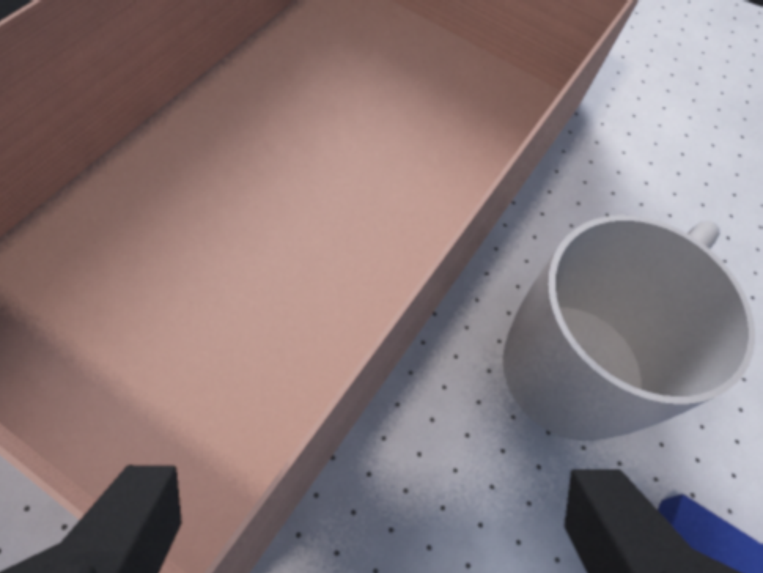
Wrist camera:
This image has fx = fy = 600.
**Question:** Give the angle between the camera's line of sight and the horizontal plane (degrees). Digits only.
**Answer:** 60

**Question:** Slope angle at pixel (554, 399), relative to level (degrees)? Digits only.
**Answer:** 86

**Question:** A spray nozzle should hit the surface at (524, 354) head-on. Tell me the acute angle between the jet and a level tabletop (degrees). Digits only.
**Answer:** 4

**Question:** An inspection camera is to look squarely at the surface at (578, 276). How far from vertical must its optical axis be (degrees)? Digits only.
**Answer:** 85

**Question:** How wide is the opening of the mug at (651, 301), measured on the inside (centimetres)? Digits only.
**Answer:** 7

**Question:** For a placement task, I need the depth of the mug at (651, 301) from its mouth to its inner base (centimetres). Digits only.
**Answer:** 7

